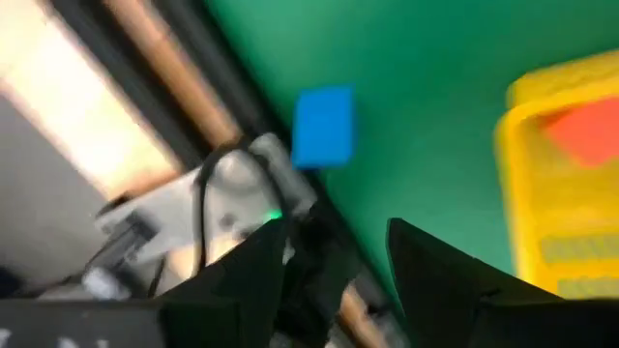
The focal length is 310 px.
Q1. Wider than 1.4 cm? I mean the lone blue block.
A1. Yes

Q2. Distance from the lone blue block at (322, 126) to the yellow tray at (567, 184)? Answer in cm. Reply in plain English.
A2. 11.2 cm

